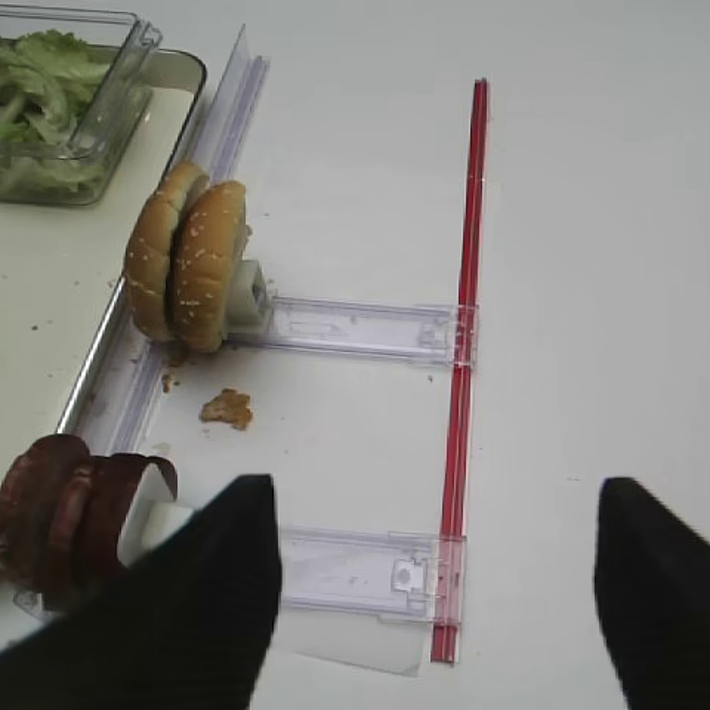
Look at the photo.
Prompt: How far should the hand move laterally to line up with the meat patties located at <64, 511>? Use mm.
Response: Left: 142 millimetres.

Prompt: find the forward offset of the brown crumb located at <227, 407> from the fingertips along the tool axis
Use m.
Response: 0.228 metres.

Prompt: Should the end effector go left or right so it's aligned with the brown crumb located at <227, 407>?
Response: Left.

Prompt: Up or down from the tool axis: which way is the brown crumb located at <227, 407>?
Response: Down.

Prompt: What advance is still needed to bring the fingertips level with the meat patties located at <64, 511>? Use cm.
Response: 13.0 centimetres.

